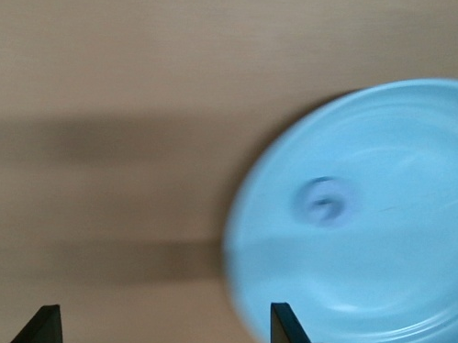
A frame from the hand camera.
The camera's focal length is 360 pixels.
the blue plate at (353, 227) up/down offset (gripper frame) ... 0.023 m up
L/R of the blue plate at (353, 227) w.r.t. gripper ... right
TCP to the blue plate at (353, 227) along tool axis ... 0.064 m
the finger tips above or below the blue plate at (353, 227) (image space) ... below
